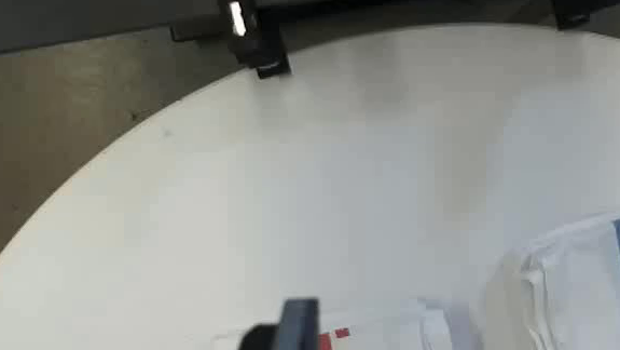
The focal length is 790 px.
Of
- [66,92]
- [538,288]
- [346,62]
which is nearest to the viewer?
[538,288]

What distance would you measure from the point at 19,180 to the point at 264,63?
0.987 meters

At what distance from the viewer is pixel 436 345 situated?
0.570m

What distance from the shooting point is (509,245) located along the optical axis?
593 mm

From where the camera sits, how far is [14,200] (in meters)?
1.435

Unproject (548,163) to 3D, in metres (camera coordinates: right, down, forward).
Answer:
(0.180, -0.009, 0.585)

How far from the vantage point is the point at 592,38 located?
57.4cm

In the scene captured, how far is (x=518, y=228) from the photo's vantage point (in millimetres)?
592

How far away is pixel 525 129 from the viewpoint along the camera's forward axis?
58.5cm

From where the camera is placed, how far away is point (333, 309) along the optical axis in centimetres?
61.2

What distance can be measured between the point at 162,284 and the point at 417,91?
247mm

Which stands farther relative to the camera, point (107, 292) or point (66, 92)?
point (66, 92)

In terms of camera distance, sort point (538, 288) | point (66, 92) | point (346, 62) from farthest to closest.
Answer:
1. point (66, 92)
2. point (346, 62)
3. point (538, 288)

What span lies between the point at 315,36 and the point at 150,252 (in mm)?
214

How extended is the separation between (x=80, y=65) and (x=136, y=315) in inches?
34.24

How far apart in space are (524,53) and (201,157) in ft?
0.833

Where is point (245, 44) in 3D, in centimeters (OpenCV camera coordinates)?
(-3.8, -7.9, 49.8)

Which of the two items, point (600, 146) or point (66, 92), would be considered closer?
point (600, 146)

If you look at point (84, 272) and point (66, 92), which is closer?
point (84, 272)

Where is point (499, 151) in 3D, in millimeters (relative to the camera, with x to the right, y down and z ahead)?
(143, -18, 588)

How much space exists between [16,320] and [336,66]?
322 millimetres

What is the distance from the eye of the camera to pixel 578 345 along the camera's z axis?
55.9 centimetres

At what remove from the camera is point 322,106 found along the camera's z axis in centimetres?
59.9
